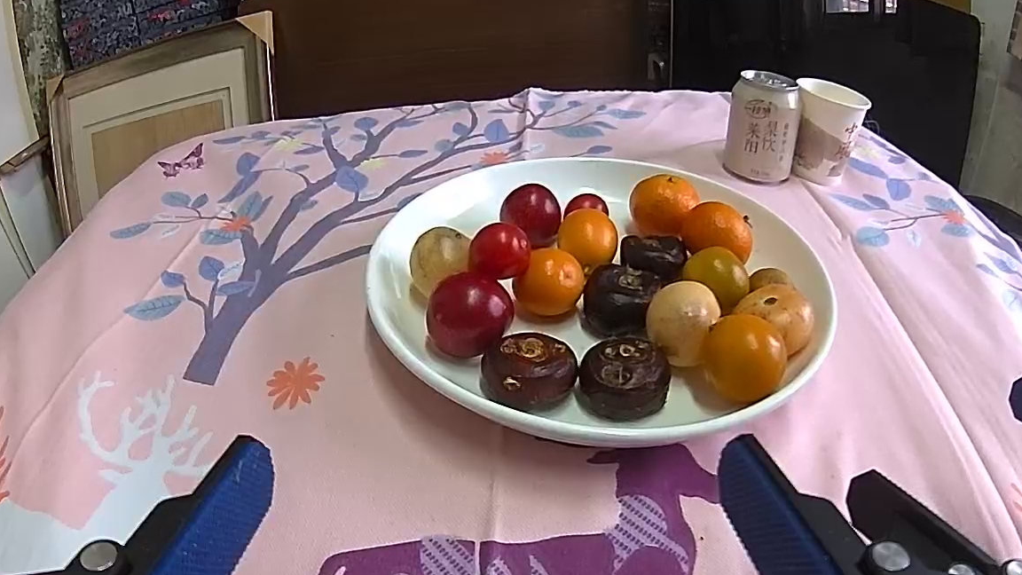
In this image, the depth of the paper cup is roughly 15 inches.
From the image, the width of the orange at pixel [554, 279] is estimated at 1 inch.
